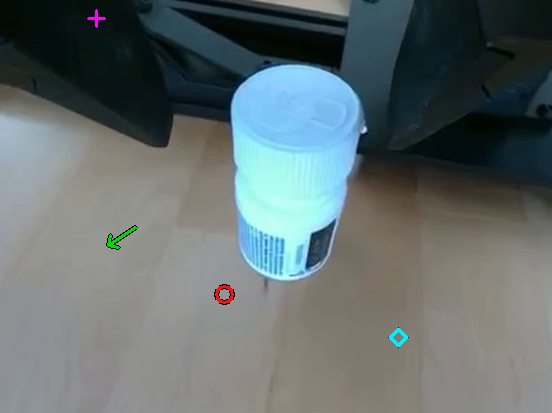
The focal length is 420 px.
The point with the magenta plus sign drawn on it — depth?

0.079 metres

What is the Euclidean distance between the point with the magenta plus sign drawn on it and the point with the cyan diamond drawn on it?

0.127 metres

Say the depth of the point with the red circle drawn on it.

0.150 metres

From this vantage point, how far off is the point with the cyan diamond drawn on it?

0.143 metres

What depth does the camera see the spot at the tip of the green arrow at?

0.160 metres

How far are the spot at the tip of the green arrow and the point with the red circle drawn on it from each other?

0.047 metres

